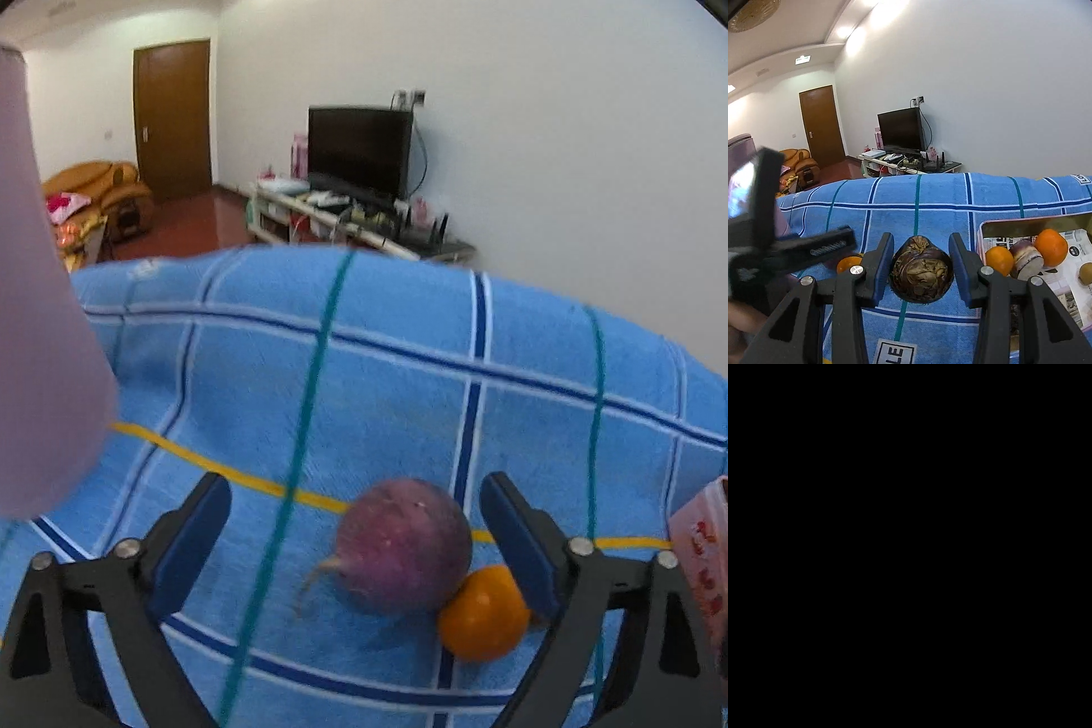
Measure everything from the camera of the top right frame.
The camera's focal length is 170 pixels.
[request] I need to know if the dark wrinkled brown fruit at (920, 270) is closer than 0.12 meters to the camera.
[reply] Yes
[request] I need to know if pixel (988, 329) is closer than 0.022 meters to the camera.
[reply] No
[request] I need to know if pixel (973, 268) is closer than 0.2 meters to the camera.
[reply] Yes
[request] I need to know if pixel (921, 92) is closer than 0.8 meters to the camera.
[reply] No
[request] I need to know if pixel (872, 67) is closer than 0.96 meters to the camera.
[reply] No
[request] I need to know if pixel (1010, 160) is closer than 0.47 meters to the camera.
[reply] No
